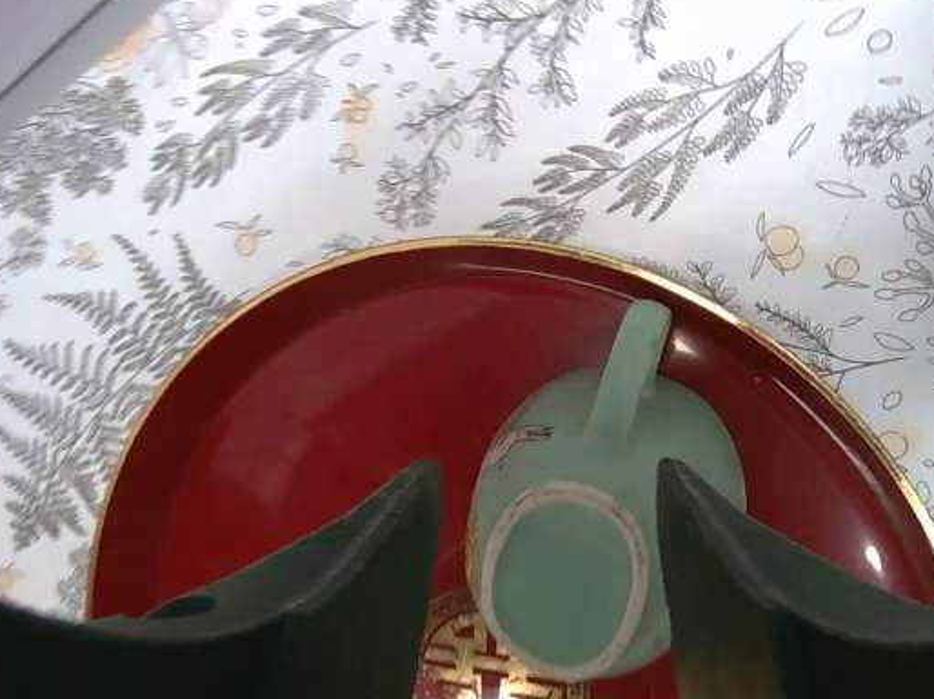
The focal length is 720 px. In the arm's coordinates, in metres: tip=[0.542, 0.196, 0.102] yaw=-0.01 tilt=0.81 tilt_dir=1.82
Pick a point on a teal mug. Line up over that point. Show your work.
Teal mug: pixel (560, 538)
Spot straight below the gripper: (578, 455)
Gap right in the image ~ -0.002 m
Gap up in the image ~ -0.019 m
Image right, in the arm's axes = (cos(yaw), sin(yaw)) = (cos(-0.01), sin(-0.01)) = (1.000, -0.010)
Image up, in the arm's axes = (-sin(yaw), cos(yaw)) = (0.010, 1.000)
Move = gap right * image right + gap up * image up = -0.002 * (1.000, -0.010) + (-0.019) * (0.010, 1.000) = (-0.002, -0.019) m
Target = tip + move = (0.542, 0.196) + (-0.002, -0.019) = (0.540, 0.177) m
Distance to move = sqrt((-0.002)**2 + (-0.019)**2) = 0.019 m
Lined up to begin with (within 0.02 m)? 0.019 < 0.02, so yes
